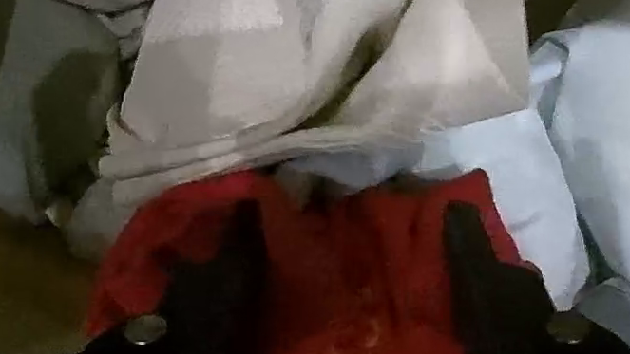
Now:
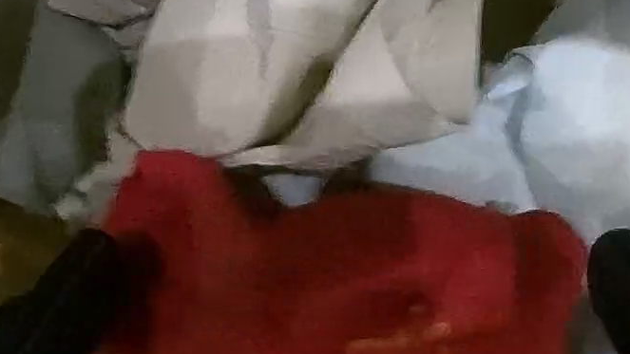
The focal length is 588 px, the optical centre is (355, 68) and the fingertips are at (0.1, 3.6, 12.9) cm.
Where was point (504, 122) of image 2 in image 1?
[537, 111]
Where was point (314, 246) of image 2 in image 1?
[365, 237]
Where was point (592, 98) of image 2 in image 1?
[629, 84]
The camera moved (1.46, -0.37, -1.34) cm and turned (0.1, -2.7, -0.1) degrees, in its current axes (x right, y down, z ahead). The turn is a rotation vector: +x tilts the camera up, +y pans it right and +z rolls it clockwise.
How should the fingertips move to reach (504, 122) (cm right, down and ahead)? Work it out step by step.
Match in image 1: (537, 111)
Lens distortion: small
Corrected for the turn = (537, 111) rotated by (-0.1, 2.7, 0.1) degrees = (568, 113)
Parallax in x = 568 - 504 = 64 px
Pixels from centre = 568 - 355 = 213 px
Depth = (focal length · move right - pixels from centre · move ahead) / parallax = (588 · 1.46 - 213 · (-1.34)) / 64 = (858.48 - (-285.42)) / 64 = 1143.9 / 64 = 17.9 cm
Right of the camera = (x - centre x) · depth / focal length = (504 - 355) · 17.9 / 588 = 4.5 cm
Down from the camera = (y - centre y) · depth / focal length = (122 - 68) · 17.9 / 588 = 1.6 cm
From the fingertips = (right, down, depth) - fingertips = (4.5, 1.6, 17.9) - (0.1, 3.6, 12.9) = (4.4, -2.0, 5.0) cm
Would the fingertips close on that exact spot? no
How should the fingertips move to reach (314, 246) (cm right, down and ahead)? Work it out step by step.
Match in image 1: (365, 237)
Lens distortion: small
Corrected for the turn = (365, 237) rotated by (-0.1, 2.7, 0.1) degrees = (392, 238)
Parallax in x = 392 - 314 = 78 px
Pixels from centre = 392 - 355 = 37 px
Depth = (focal length · move right - pixels from centre · move ahead) / parallax = (588 · 1.46 - 37 · (-1.34)) / 78 = (858.48 - (-49.58)) / 78 = 908.06 / 78 = 11.6 cm
Right of the camera = (x - centre x) · depth / focal length = (314 - 355) · 11.6 / 588 = -0.8 cm
Down from the camera = (y - centre y) · depth / focal length = (246 - 68) · 11.6 / 588 = 3.5 cm
From the fingertips = (right, down, depth) - fingertips = (-0.8, 3.5, 11.6) - (0.1, 3.6, 12.9) = (-0.9, -0.1, -1.3) cm
Would the fingertips close on that exact spot? yes
